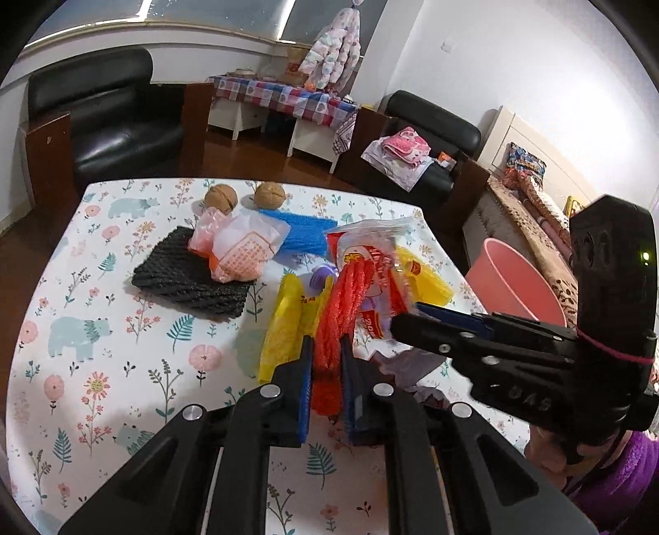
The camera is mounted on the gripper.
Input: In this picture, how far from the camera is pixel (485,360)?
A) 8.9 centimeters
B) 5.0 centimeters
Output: A
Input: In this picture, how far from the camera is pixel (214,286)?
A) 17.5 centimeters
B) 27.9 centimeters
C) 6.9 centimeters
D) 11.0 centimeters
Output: A
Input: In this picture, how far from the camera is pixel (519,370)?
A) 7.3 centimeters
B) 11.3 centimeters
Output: A
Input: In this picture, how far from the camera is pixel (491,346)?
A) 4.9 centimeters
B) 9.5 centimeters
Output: B
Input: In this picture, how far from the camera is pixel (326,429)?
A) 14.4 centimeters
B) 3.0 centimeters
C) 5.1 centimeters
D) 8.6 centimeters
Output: A
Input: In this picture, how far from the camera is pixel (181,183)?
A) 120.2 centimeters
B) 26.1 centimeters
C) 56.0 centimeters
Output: B
